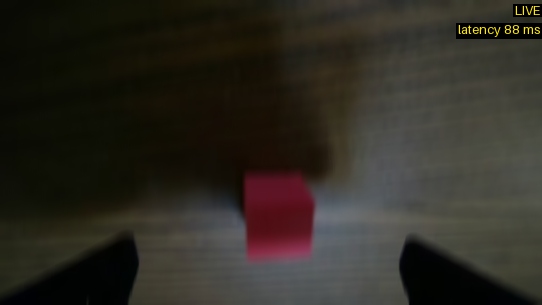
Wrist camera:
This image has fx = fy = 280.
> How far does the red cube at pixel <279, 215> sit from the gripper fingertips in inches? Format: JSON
{"answer_in": 0.6}
